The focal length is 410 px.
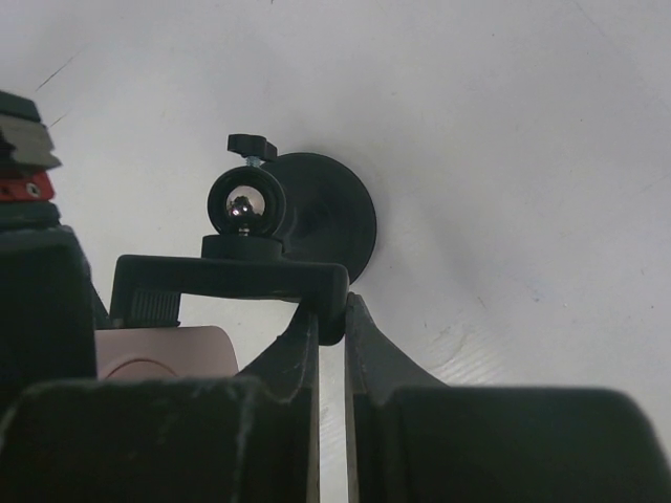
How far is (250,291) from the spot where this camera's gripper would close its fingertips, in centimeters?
3.2

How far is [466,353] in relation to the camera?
0.30m

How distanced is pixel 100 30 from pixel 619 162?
45.1 cm

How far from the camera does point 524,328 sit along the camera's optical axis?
0.29 meters

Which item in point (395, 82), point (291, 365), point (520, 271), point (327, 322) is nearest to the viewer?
point (291, 365)

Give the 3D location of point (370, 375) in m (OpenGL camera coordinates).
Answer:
(0.007, -0.023, -0.079)

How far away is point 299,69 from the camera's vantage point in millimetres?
334

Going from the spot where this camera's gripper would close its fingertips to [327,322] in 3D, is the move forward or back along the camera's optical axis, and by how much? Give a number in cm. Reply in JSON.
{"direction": "back", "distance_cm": 2.0}

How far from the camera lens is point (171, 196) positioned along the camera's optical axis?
1.150ft

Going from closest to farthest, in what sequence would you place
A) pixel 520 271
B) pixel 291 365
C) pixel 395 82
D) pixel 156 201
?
pixel 291 365 < pixel 520 271 < pixel 395 82 < pixel 156 201

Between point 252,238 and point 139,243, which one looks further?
point 139,243

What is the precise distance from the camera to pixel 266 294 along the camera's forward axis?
0.440ft

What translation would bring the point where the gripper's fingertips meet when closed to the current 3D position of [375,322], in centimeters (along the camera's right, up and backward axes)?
(3.1, -3.2, -16.2)

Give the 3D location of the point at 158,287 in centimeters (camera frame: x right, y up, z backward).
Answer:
(-5.8, -1.0, -13.3)

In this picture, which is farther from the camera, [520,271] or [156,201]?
[156,201]

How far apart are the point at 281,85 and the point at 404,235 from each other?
16.0cm

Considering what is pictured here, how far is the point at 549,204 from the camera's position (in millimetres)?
291

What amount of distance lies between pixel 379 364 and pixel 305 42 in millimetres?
320

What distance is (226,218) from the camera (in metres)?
0.15

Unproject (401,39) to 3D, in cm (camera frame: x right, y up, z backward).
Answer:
(5.0, 17.1, -31.8)

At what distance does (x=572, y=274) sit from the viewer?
286mm

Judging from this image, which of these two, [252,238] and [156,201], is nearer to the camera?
[252,238]

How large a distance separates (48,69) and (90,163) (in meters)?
0.11

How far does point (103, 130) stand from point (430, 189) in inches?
11.66

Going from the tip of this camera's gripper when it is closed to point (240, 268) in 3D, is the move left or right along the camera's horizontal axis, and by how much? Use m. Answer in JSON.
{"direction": "left", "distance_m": 0.030}

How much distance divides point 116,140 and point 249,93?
0.428ft

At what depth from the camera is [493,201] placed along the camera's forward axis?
0.30 metres
